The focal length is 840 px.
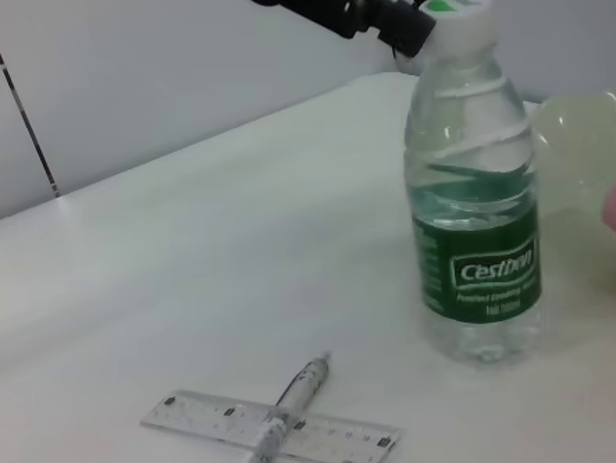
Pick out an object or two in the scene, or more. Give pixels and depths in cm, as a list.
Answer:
- ruler (273, 433): 40.0 cm
- bottle (474, 209): 38.2 cm

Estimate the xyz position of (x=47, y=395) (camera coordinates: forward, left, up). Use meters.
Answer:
(0.500, 0.153, -0.097)

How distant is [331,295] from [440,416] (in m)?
0.142

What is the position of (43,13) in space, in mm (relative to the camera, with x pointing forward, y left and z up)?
(775, 246, 203)

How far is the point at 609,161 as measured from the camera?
1.813ft

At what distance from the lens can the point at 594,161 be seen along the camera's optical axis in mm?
553

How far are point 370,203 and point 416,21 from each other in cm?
28.1

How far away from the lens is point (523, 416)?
0.382 m

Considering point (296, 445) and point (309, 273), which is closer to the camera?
point (296, 445)

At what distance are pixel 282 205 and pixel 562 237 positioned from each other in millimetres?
238

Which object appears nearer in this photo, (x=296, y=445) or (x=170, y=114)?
(x=296, y=445)

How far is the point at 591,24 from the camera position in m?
0.635

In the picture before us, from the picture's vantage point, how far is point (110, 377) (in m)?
0.500

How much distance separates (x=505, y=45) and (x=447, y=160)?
1.330 feet

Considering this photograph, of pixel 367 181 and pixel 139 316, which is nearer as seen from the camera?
pixel 139 316

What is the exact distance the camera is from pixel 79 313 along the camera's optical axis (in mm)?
588

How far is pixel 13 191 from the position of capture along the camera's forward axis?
81.8 cm

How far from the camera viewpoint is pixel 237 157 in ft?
2.654
